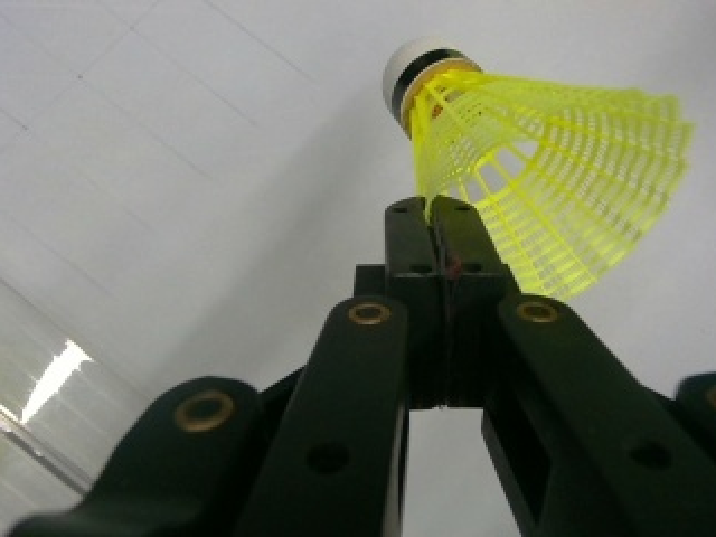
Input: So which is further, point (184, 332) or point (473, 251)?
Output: Point (184, 332).
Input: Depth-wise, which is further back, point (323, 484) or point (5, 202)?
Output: Point (5, 202).
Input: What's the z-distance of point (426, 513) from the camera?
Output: 18.4 cm.
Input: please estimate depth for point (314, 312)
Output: 19.6 cm.
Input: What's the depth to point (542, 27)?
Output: 21.9 cm.
